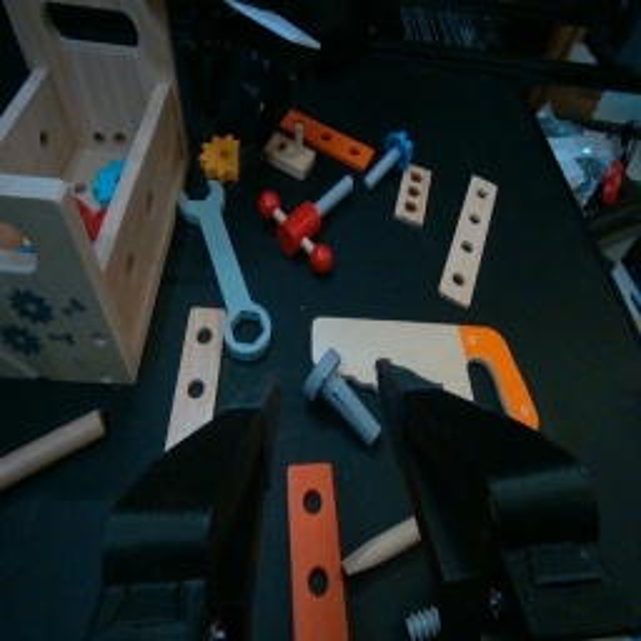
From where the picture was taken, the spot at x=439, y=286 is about 31.9cm away.
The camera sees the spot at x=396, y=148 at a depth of 37.4cm.
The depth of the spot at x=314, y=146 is 38.4cm.
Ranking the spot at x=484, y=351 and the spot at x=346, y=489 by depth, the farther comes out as the spot at x=484, y=351.
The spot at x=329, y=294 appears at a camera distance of 30.5cm.
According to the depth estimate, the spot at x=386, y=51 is 47.7cm from the camera.
